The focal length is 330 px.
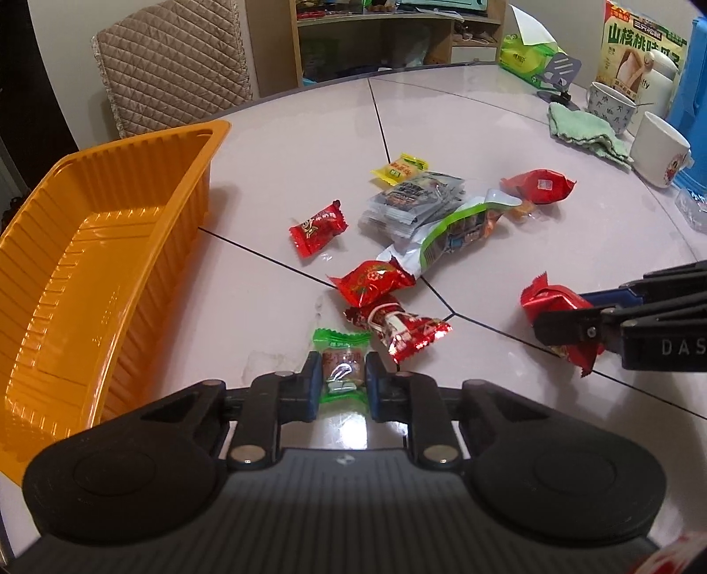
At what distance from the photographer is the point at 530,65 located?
0.46 m

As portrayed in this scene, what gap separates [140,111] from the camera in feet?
2.39

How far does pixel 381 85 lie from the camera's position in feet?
1.40

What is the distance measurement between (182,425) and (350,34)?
144.4cm

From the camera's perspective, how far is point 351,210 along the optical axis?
253 mm

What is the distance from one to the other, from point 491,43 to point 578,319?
136.9cm

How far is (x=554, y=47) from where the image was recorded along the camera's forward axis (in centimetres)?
40.4

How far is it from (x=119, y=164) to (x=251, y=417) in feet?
0.92

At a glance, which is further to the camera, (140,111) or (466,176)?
(140,111)

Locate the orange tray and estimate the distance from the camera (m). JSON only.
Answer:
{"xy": [66, 265], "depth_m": 0.227}

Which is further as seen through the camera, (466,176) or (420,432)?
(466,176)

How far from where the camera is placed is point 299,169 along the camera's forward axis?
0.29m

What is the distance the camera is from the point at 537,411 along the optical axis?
0.231 feet

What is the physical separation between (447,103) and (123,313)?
1.444ft

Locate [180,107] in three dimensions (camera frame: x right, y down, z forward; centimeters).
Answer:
(-48.9, -51.1, 79.2)

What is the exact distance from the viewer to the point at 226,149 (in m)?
0.33

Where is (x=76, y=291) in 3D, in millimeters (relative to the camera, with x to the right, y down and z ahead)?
(-226, 10, 209)

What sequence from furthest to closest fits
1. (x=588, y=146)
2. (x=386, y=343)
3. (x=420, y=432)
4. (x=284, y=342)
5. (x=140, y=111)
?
(x=140, y=111) > (x=588, y=146) > (x=284, y=342) > (x=386, y=343) > (x=420, y=432)
